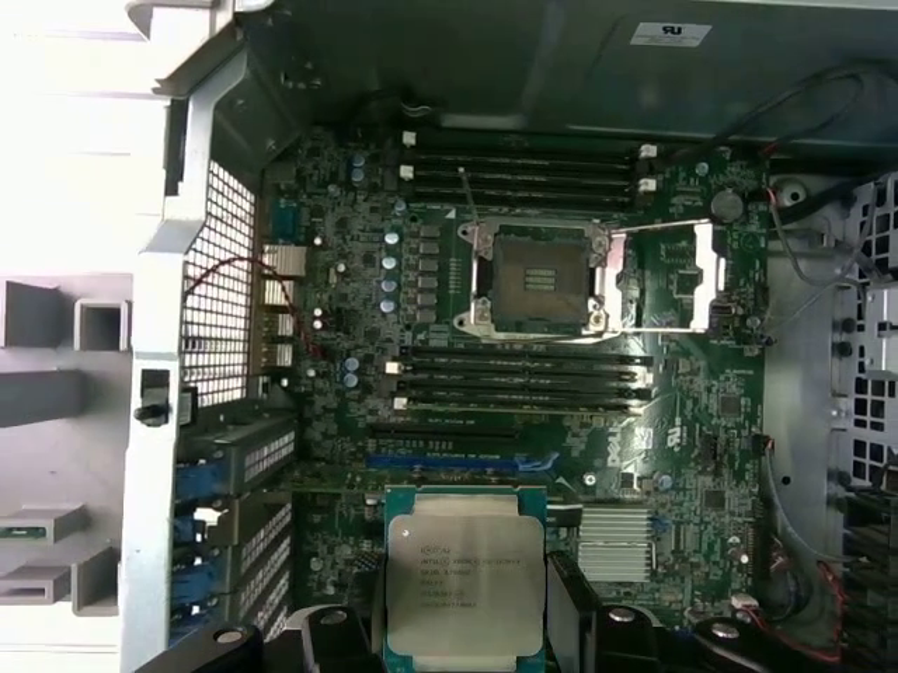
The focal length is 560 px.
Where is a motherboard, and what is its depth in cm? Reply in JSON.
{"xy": [519, 309], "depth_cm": 33.9}
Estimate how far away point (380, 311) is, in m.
0.340
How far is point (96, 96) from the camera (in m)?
0.359
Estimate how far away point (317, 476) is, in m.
0.291
